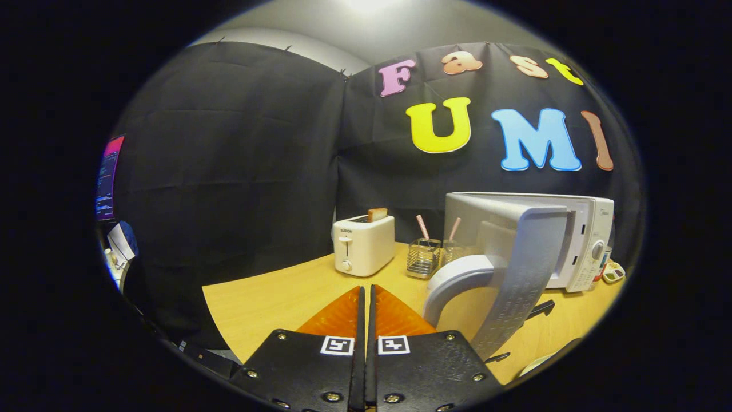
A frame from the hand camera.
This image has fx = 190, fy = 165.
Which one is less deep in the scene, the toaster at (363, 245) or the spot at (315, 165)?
The toaster at (363, 245).

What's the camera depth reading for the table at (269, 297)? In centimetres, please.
35.6 cm.

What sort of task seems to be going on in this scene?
Opening or closing a microwave

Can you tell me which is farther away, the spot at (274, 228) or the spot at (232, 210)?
The spot at (274, 228).

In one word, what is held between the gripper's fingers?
Nothing

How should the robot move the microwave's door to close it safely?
Push it gently along its hinge

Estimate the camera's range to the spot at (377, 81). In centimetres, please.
86.3 cm.

